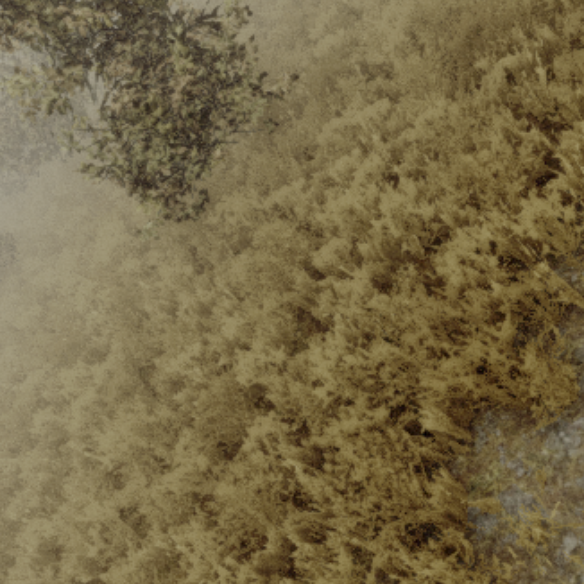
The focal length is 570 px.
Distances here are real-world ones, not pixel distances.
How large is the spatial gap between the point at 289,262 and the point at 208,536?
2551 millimetres

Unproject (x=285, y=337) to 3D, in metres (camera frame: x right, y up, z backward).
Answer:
(-0.07, -0.45, -5.52)

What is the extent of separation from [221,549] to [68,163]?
1463cm

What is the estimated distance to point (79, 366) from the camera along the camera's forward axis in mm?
7433

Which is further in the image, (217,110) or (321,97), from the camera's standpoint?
(321,97)

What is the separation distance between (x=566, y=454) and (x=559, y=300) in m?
0.93

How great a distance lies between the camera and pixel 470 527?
10.7 feet

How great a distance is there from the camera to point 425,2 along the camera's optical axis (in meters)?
6.47

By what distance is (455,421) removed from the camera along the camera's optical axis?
3.67 meters

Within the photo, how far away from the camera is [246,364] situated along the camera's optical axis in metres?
5.01

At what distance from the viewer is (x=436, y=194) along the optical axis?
5.18 meters

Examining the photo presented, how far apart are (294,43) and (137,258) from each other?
16.2 ft

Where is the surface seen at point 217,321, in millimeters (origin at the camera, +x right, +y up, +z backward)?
(-834, -341, -6319)

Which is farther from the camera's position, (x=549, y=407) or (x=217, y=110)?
(x=217, y=110)

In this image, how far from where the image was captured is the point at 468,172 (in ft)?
15.7

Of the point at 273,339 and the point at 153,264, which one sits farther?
the point at 153,264

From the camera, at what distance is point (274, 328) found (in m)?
5.40

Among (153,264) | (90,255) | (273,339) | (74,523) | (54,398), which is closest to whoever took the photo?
(273,339)

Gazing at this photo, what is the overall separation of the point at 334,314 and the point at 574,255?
200 cm

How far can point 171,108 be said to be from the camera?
20.8 ft

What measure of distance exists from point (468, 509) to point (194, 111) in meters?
4.91

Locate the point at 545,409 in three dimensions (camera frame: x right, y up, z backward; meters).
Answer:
(1.39, -0.65, -3.18)

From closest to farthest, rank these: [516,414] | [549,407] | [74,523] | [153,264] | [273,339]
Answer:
[549,407] → [516,414] → [273,339] → [74,523] → [153,264]
